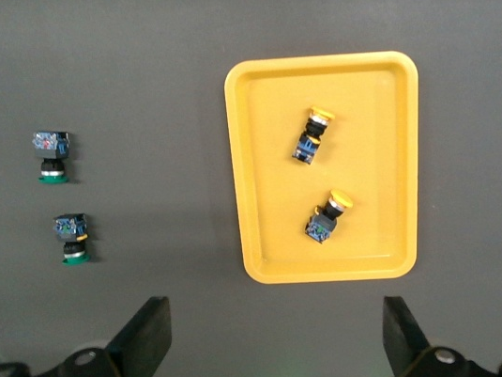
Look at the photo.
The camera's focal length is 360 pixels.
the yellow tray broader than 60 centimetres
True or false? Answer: false
